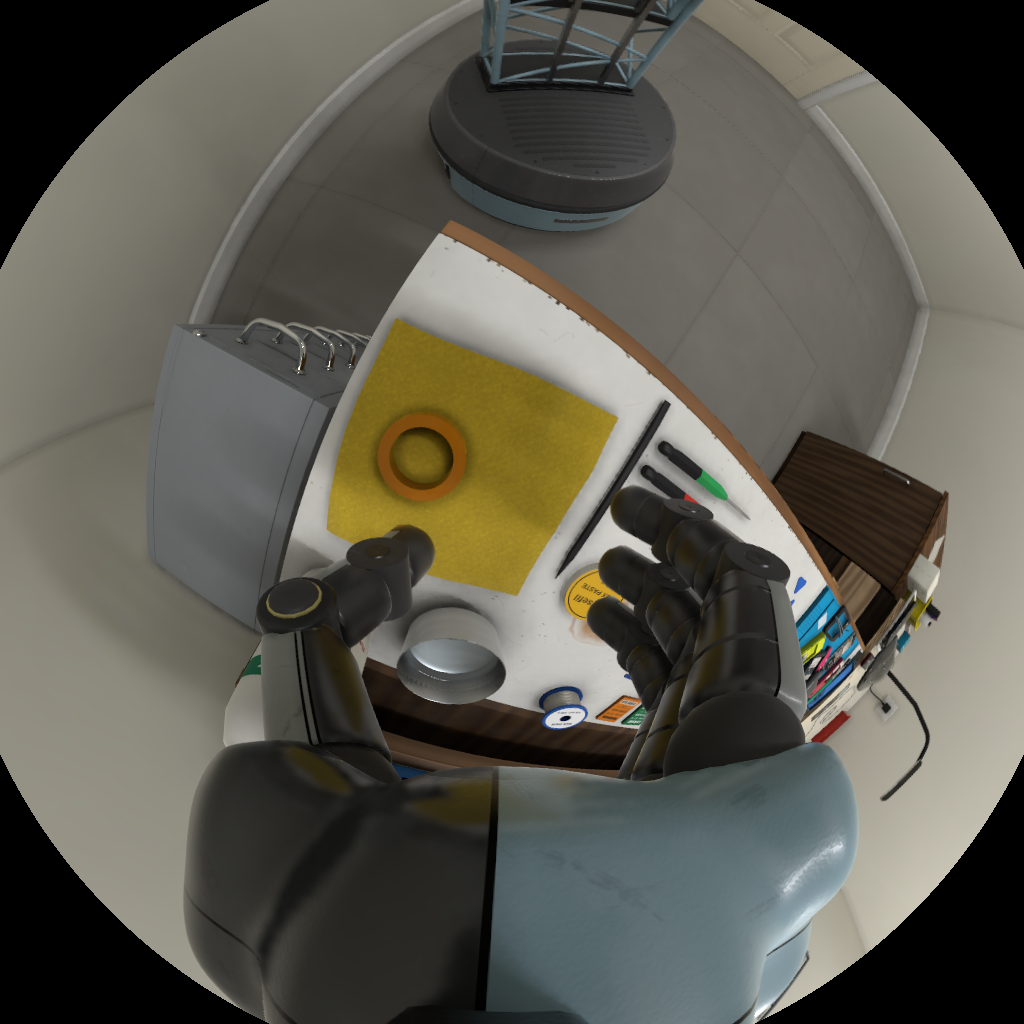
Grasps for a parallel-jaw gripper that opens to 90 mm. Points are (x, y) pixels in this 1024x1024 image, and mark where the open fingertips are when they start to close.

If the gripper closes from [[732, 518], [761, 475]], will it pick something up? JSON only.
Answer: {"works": false, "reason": "off_balance"}

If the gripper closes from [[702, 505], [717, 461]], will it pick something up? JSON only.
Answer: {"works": true}

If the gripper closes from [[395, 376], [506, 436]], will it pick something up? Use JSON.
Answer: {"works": false, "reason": "slips"}

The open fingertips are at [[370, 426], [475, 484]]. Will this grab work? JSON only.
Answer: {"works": true}

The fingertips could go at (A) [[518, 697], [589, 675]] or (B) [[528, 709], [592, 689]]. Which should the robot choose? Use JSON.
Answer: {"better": "B", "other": "slips"}

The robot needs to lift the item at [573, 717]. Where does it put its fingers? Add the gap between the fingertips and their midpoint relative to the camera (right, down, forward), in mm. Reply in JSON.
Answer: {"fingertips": [[530, 709], [592, 694]], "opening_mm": 68, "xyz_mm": [52, 202, 320]}

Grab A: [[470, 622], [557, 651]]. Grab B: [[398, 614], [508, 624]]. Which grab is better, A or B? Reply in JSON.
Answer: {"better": "B", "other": "finger_hits_object"}

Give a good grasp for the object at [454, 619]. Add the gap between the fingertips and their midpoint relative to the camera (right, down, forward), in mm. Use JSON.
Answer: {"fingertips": [[396, 615], [510, 622]], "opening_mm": 89, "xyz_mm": [-45, 83, 251]}

